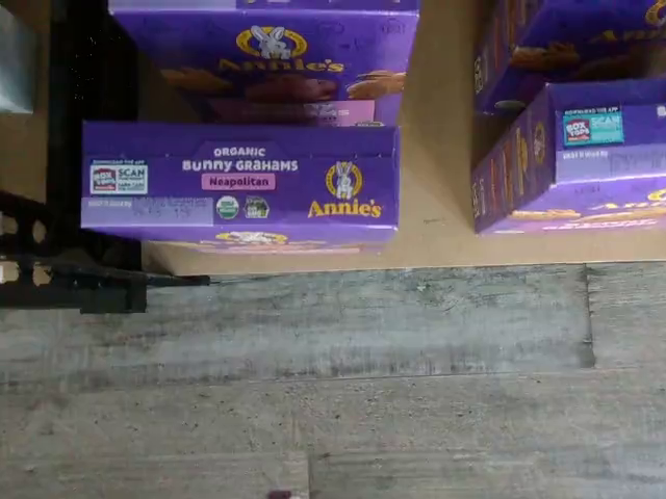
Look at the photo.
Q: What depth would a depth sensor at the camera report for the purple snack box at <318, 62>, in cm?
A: 32.5 centimetres
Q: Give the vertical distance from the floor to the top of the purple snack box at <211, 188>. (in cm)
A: 27.7 centimetres
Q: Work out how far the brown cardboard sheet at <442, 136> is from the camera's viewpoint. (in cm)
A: 47.0 centimetres
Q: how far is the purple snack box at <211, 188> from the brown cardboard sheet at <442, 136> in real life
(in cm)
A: 24.9 centimetres
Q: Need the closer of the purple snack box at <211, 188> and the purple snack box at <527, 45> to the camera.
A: the purple snack box at <211, 188>
